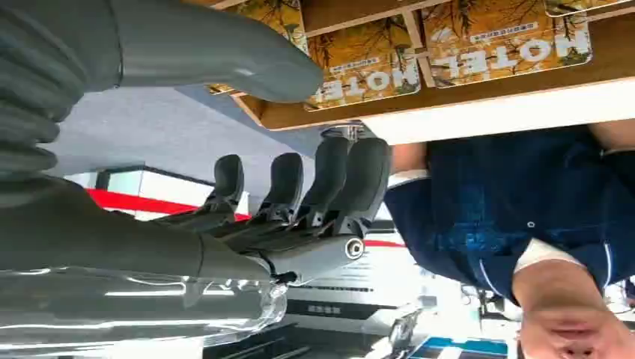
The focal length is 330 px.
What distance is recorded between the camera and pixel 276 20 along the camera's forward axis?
5.77 inches
